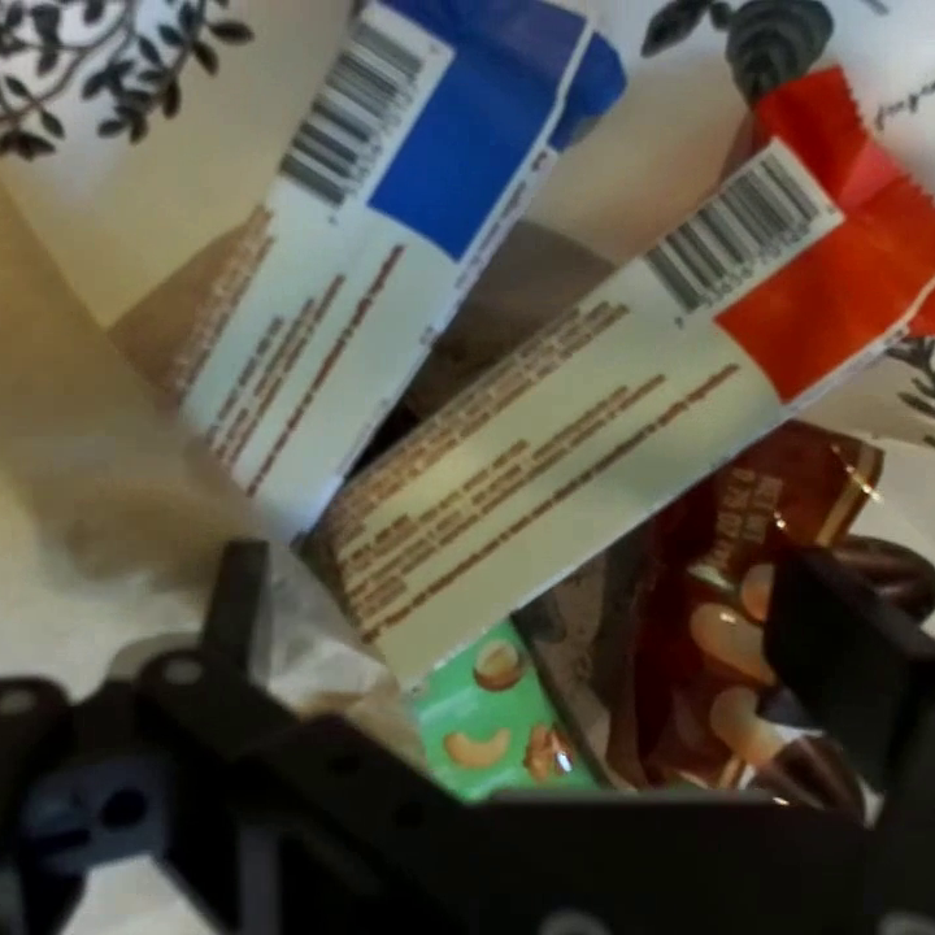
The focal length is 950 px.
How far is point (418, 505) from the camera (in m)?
0.16
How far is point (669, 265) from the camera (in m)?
0.15
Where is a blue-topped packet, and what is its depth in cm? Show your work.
Position in the image: (468, 86)
Opposite edges: (283, 160), (465, 290)
Size in pixels = √((465 − 283)² + (290 − 160)²) = 224 px
Actual size ≈ 3.4 cm
Depth = focal length × actual size / size in pixels = 950 × 3.4 / 224 = 14.4 cm
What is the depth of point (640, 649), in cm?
17.2
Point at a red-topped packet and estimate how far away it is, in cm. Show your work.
Position in the image: (820, 264)
Opposite edges: (329, 559), (911, 181)
Size in pixels = √((911 − 329)² + (559 − 181)²) = 694 px
Actual size ≈ 10.8 cm
Depth = focal length × actual size / size in pixels = 950 × 10.8 / 694 = 14.8 cm
